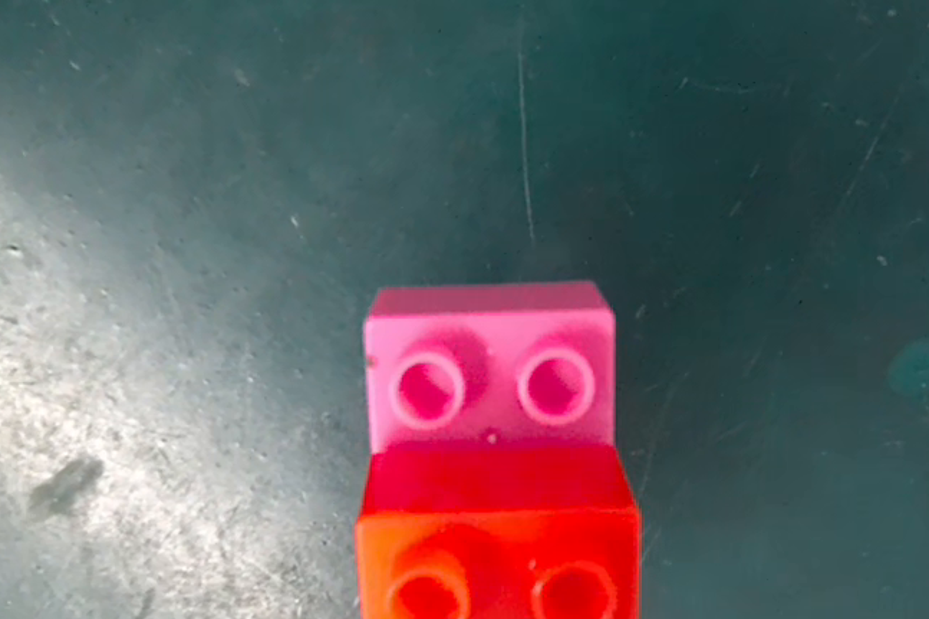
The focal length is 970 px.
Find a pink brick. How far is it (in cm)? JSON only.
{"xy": [487, 361], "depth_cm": 12.6}
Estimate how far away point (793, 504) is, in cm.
23.8
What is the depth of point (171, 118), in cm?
21.3
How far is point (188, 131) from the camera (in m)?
0.213
